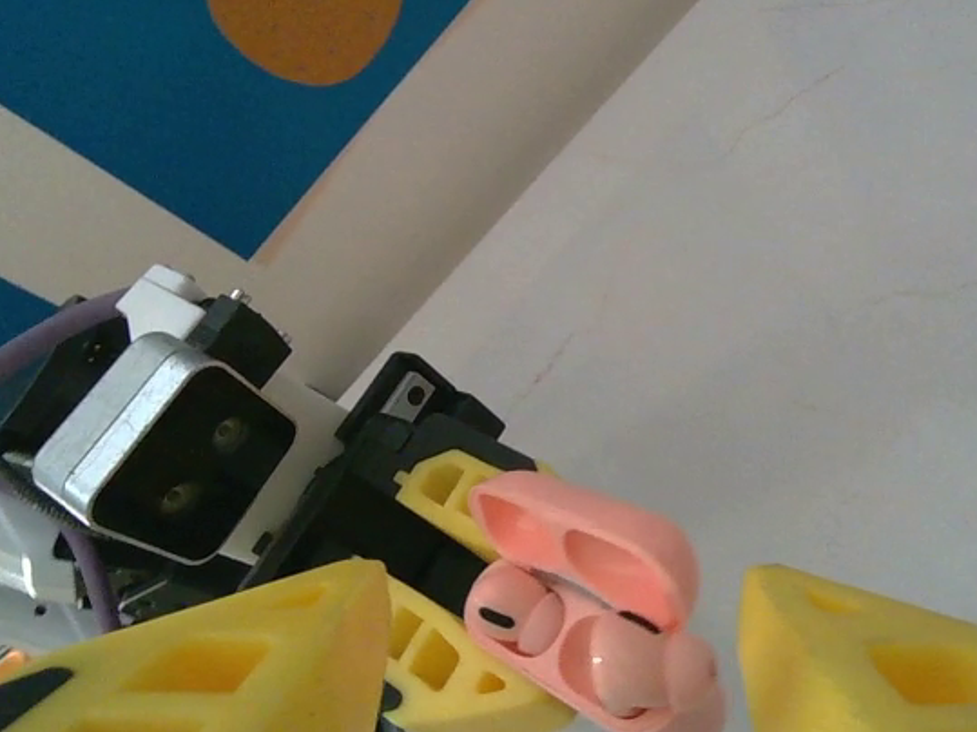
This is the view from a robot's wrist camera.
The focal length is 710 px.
Gripper direction (vertical, image) to get closer to the earbud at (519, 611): down.
Toward the lid at (561, 529), the earbud at (519, 611) needs a camera-frame move of 9 millimetres right, 19 millimetres up and 6 millimetres back.
